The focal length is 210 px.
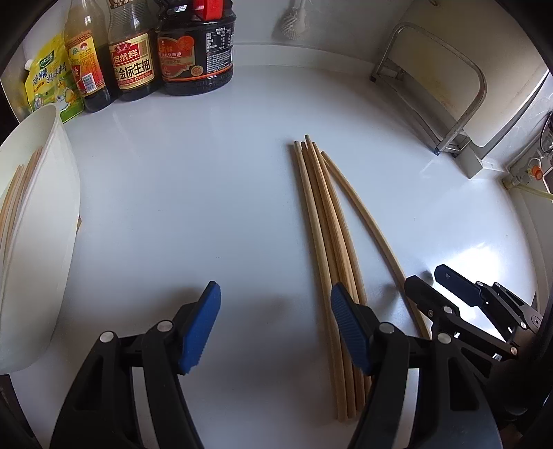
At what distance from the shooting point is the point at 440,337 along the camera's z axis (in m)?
0.062

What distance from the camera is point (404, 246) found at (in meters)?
0.167

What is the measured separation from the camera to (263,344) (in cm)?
12.1

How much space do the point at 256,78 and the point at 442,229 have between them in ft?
1.041

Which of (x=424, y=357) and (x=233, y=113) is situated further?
(x=233, y=113)

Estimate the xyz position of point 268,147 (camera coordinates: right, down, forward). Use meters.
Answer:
(-0.007, -0.079, 0.190)

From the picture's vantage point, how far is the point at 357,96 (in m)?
0.273

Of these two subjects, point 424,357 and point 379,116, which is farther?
point 379,116

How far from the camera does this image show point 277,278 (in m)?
0.141

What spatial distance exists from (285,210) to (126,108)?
0.860ft

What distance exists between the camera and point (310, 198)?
166 millimetres

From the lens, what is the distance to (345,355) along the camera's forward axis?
0.121 metres

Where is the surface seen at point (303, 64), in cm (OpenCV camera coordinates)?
(4.8, -29.7, 28.7)

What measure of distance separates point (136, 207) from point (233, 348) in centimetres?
13.2

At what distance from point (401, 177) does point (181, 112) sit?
0.263 metres

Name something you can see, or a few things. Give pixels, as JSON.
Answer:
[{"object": "white container", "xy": [45, 207]}, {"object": "yellow pouch", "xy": [52, 82]}]

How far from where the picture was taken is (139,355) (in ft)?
0.199

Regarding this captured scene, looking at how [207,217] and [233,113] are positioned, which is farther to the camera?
[233,113]
